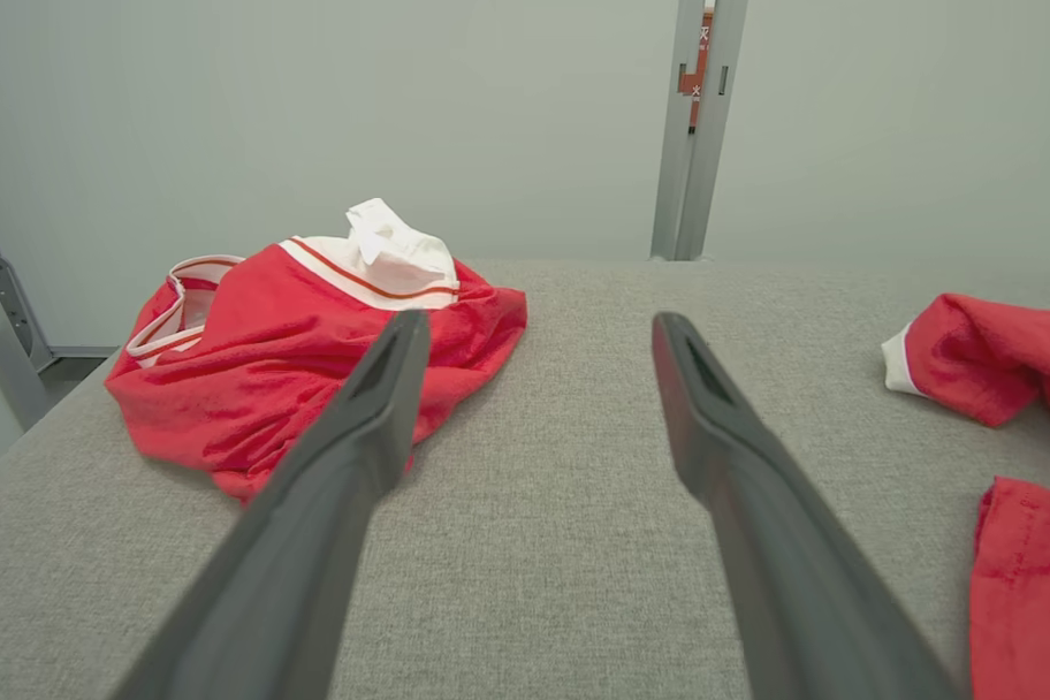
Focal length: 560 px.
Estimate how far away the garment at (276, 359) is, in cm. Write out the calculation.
True span ≈ 20.4 cm
Endpoints: (122, 412), (491, 286)
Span in the image = √((491 - 122)² + (412 - 286)²) = 390 px
Distance from the camera = focal length · true span / span in the image = 560 · 20.4 / 390 = 29.3 cm
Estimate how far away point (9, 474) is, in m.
0.28
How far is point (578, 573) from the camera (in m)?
0.22
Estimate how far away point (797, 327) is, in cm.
37.7
